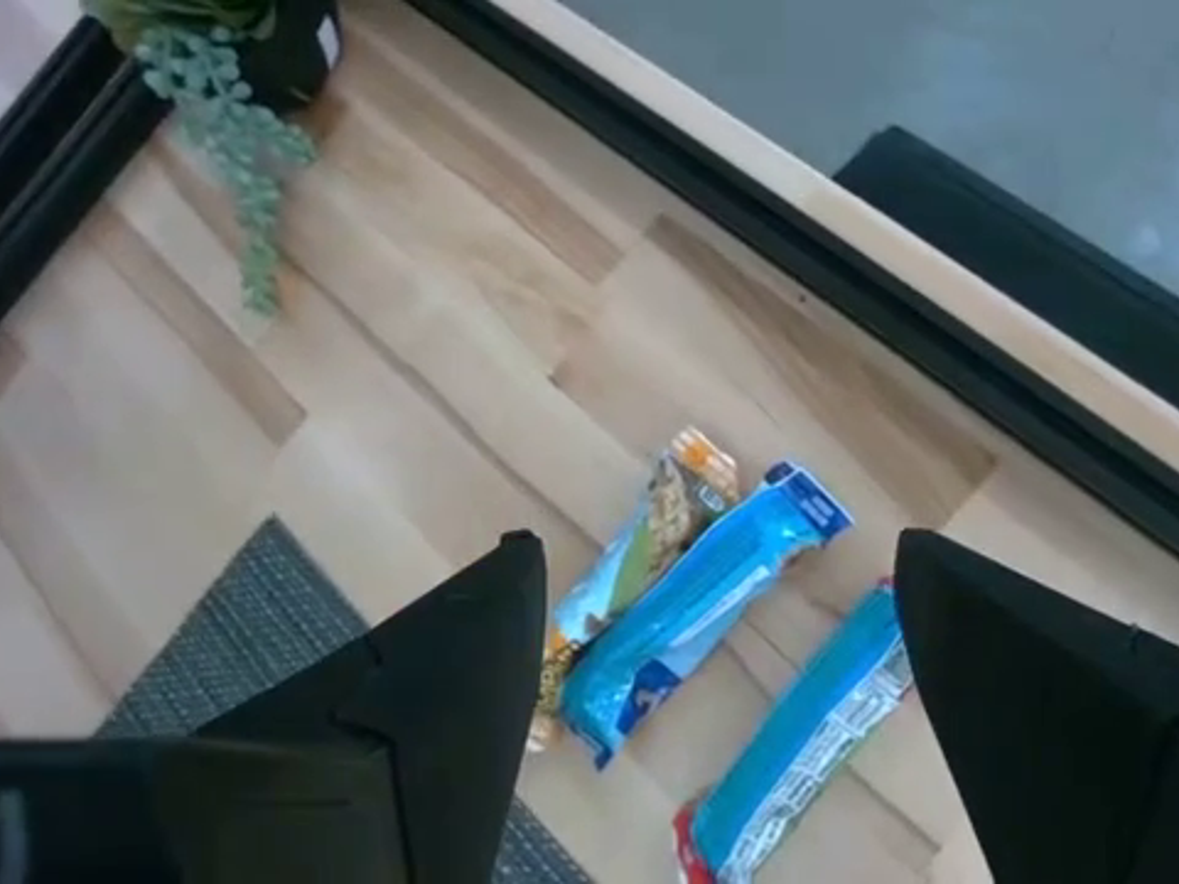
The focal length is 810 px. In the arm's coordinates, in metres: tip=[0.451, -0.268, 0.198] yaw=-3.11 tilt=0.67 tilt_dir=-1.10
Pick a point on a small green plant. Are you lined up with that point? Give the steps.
Small green plant: pixel (180, 35)
Going straight down, the gripper lands at: (862, 607)
Error right in the image ≈ -0.272 m
Error up in the image ≈ 0.246 m
Image right, in the arm's axes = (cos(yaw), sin(yaw)) = (cos(-3.11), sin(-3.11)) = (-1.000, -0.032)
Image up, in the arm's axes = (-sin(yaw), cos(yaw)) = (0.032, -1.000)
Move = error right × image right + error up × image up = -0.272 × (-1.000, -0.032) + 0.246 × (0.032, -1.000) = (0.280, -0.237) m
Target = tip + move = (0.451, -0.268) + (0.280, -0.237) = (0.731, -0.505) m
Length of the move = √(0.280² + (-0.237)²) = 0.367 m
Lined up (within 0.02 m)? 0.367 ≥ 0.02, so no
